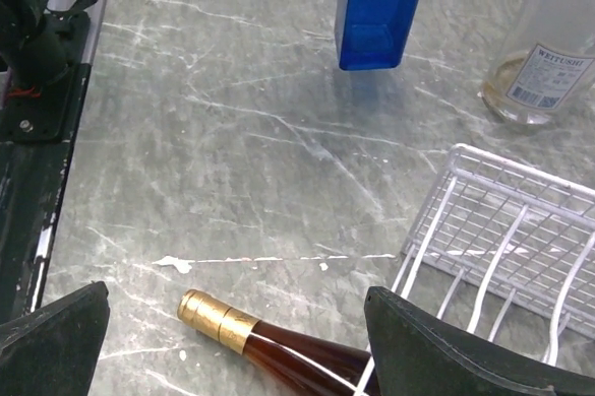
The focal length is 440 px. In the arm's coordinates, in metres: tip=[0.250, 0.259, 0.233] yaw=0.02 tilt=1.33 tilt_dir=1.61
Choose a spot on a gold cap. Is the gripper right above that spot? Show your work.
Gold cap: pixel (205, 314)
Spot straight below the gripper: (265, 390)
Offset right in the image: about -0.043 m
Offset up in the image: about 0.050 m
Image right, in the arm's axes = (cos(yaw), sin(yaw)) = (cos(0.02), sin(0.02)) = (1.000, 0.020)
Image up, in the arm's axes = (-sin(yaw), cos(yaw)) = (-0.020, 1.000)
Move = offset right * image right + offset up * image up = -0.043 * (1.000, 0.020) + 0.050 * (-0.020, 1.000) = (-0.044, 0.049) m
New position = tip + move = (0.250, 0.259) + (-0.044, 0.049) = (0.206, 0.308) m
Distance to move = sqrt((-0.044)^2 + 0.049^2) = 0.066 m
Lined up (within 0.02 m)? 0.066 >= 0.02, so no
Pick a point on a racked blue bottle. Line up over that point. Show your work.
Racked blue bottle: pixel (373, 20)
Spot straight below the gripper: (265, 390)
Offset right in the image: about 0.106 m
Offset up in the image: about 0.305 m
Image right, in the arm's axes = (cos(yaw), sin(yaw)) = (cos(0.02), sin(0.02)) = (1.000, 0.020)
Image up, in the arm's axes = (-sin(yaw), cos(yaw)) = (-0.020, 1.000)
Move = offset right * image right + offset up * image up = 0.106 * (1.000, 0.020) + 0.305 * (-0.020, 1.000) = (0.100, 0.307) m
New position = tip + move = (0.250, 0.259) + (0.100, 0.307) = (0.350, 0.566) m
Distance to move = sqrt(0.100^2 + 0.307^2) = 0.323 m
Lined up already (within 0.02 m)? 0.323 >= 0.02, so no
